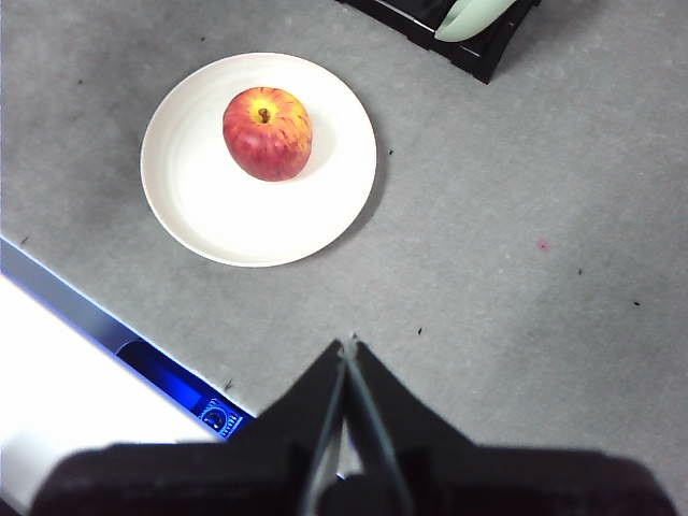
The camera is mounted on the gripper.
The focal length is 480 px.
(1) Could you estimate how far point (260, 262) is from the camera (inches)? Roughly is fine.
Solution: 16in.
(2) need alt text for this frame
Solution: Overhead wrist-camera view of an apple on a pale round plate on a grey surface.
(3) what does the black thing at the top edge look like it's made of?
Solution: Probably plastic or metal
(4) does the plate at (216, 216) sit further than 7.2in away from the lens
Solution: Yep.
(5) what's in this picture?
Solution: A red and yellow apple sits on a pale plate on a grey surface, with a dark gripper at the bottom, a blue-lit white object at lower left and part of a black rack-like item at the top.
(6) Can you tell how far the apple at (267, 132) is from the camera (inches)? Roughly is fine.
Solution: 15in.
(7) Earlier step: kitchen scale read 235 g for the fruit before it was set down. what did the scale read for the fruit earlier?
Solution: 235 g
